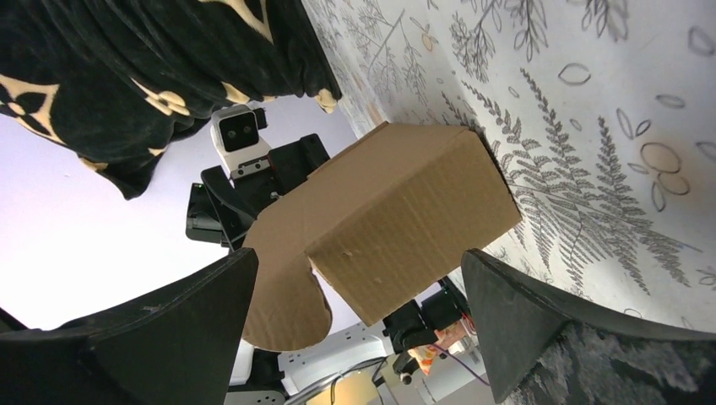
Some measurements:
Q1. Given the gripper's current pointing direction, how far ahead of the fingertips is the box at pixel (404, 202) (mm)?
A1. 23

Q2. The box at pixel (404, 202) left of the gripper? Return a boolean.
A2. False

